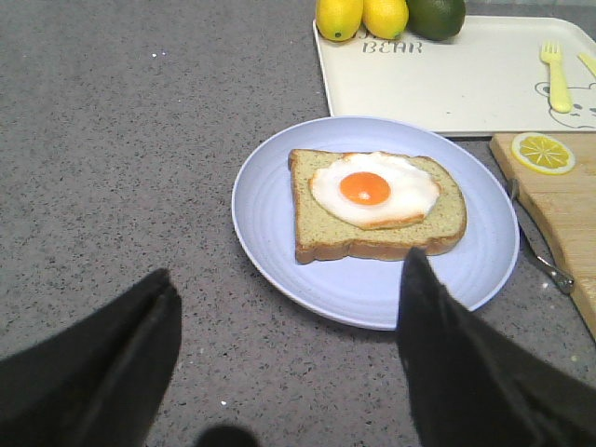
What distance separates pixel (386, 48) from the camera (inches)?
About 23.4 inches.
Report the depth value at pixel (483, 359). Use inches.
About 3.1 inches.
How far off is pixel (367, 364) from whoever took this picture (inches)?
About 12.0 inches.
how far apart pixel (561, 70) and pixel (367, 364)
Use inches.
About 18.2 inches.
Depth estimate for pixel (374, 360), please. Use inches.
About 12.1 inches.
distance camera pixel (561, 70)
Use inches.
About 22.1 inches.
